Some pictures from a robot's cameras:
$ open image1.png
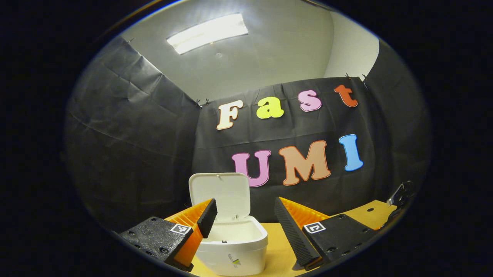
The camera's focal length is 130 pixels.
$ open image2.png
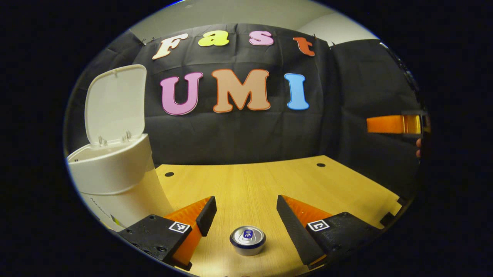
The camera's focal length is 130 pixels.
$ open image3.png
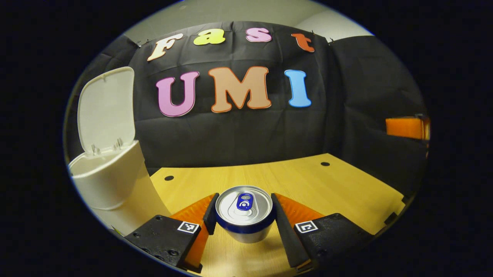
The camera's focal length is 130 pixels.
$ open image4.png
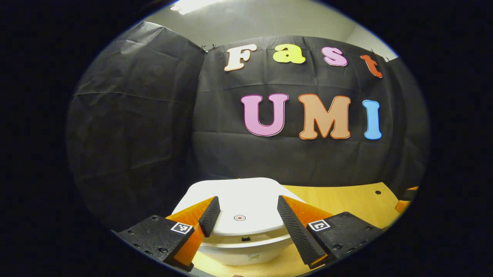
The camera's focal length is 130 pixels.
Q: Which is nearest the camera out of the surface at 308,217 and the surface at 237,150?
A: Going with the surface at 308,217.
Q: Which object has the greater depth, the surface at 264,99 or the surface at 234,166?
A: The surface at 234,166 is further away.
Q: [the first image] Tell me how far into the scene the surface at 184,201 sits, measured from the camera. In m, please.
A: Depth: 0.762 m.
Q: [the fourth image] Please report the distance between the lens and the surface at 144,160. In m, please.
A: Depth: 0.453 m.
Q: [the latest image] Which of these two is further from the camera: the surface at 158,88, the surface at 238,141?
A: Looks like the surface at 238,141.
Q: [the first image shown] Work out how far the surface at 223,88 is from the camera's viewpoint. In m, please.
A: Around 2.310 m.
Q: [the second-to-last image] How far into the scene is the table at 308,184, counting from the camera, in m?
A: About 0.398 m from the camera.
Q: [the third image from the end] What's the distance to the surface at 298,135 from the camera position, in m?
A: I'd estimate 0.766 m.
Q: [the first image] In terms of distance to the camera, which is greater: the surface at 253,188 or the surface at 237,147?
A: The surface at 237,147.
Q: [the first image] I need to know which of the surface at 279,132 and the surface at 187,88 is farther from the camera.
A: Probably the surface at 187,88.
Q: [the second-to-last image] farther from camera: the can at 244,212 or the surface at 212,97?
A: That would be the surface at 212,97.
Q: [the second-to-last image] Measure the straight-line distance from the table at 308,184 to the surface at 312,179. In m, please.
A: Estimated: 0.051 m.
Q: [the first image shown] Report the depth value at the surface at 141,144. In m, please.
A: Its depth is about 0.500 m.
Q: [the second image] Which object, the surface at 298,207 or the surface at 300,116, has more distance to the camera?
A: The surface at 300,116 is deeper.
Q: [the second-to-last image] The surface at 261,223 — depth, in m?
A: The depth is 0.094 m.
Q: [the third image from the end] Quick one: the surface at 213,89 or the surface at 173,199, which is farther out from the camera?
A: It's the surface at 213,89.
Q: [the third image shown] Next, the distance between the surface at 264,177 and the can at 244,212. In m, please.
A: That's roughly 0.426 m.
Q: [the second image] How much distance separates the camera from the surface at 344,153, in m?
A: Roughly 0.639 m from the viewpoint.
